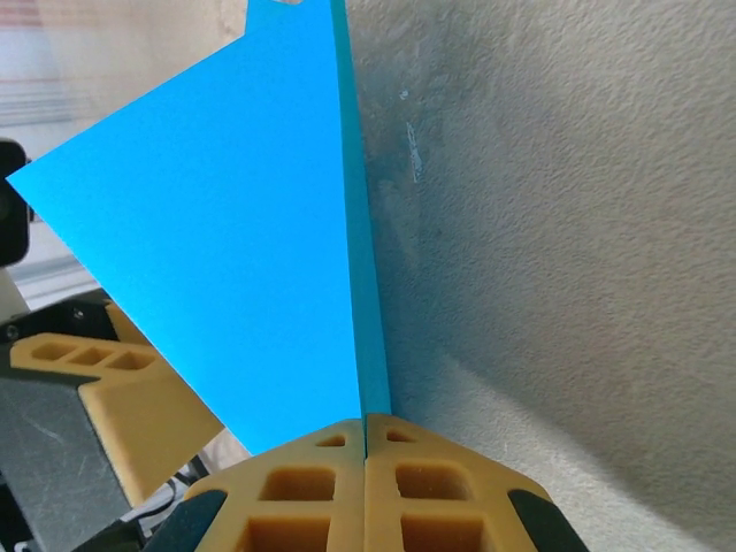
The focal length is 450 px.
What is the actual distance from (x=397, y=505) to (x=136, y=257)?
0.241 feet

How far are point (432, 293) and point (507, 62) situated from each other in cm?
5.1

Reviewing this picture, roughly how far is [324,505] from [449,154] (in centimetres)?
6.6

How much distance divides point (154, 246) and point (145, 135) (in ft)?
0.07

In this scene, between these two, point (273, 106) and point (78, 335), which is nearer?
point (273, 106)

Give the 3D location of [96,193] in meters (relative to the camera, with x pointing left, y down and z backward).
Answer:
(0.055, -0.016, -0.091)

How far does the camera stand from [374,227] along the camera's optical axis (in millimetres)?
116

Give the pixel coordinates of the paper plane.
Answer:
[230, 253]

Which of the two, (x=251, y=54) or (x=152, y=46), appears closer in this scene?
(x=251, y=54)

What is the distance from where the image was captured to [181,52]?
0.614 feet

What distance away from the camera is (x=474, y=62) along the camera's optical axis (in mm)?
79

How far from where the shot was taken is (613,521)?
3.31 inches

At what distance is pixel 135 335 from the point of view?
0.534 ft

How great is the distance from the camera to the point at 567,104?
0.07 metres

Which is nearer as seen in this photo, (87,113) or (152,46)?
(152,46)

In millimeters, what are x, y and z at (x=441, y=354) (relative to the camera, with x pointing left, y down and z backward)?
(-18, 20, -110)

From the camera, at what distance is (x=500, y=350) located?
9.4 cm

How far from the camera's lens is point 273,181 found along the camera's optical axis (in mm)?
89
